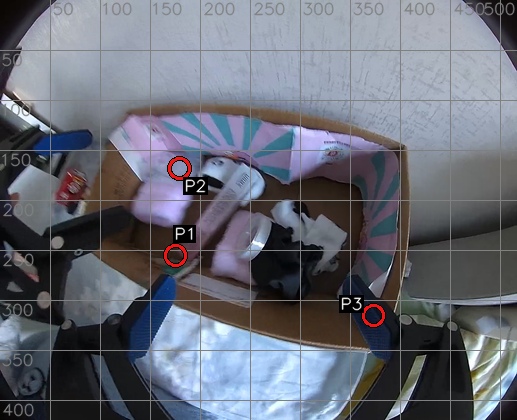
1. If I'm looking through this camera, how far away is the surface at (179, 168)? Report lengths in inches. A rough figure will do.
10 inches
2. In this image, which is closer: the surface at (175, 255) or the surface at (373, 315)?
the surface at (373, 315)
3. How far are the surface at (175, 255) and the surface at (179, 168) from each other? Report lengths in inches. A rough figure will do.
4 inches
